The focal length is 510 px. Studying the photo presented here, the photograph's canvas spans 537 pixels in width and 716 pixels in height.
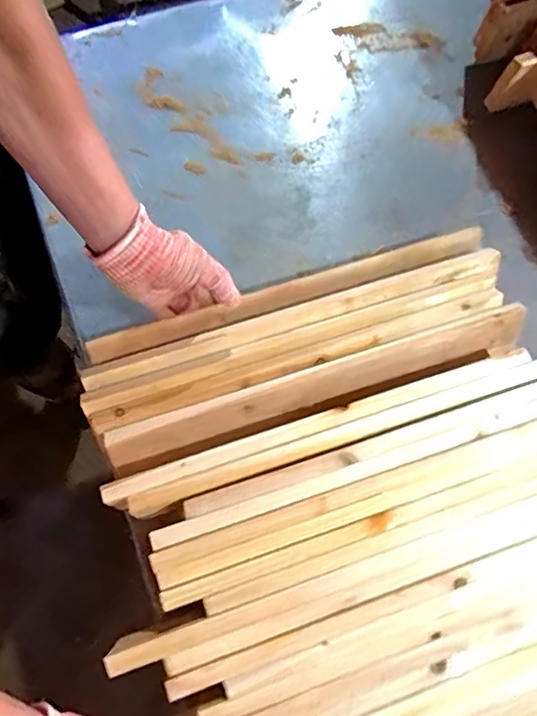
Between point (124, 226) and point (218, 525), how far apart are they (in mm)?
299

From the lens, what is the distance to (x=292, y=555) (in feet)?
1.651

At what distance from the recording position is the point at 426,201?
0.690m

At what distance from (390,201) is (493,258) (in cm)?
15.3

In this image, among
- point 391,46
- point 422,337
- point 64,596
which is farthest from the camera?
point 64,596

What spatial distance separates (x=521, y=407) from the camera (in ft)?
1.849

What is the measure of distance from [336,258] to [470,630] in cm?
44.9

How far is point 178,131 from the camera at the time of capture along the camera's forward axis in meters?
0.719

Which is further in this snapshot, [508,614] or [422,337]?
[422,337]

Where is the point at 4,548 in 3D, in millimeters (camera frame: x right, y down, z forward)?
(-614, 443, 1148)

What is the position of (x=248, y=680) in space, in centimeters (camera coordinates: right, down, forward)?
(-1.9, 30.8, 46.9)

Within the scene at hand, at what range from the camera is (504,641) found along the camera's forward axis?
0.495 metres

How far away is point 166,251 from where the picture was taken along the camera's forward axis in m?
0.485

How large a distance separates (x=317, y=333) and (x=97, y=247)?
0.812 ft

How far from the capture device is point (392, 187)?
700mm

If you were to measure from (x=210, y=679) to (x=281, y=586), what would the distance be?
107mm

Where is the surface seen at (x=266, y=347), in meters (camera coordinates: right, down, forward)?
(-0.003, -0.010, 0.571)

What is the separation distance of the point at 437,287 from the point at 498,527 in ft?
0.893

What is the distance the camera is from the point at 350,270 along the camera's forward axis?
64.4cm

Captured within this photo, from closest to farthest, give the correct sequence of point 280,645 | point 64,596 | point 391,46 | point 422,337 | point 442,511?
point 280,645 → point 442,511 → point 422,337 → point 391,46 → point 64,596

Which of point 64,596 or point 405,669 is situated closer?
point 405,669

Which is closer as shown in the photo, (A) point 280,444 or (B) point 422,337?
(A) point 280,444

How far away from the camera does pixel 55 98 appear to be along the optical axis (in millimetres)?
417
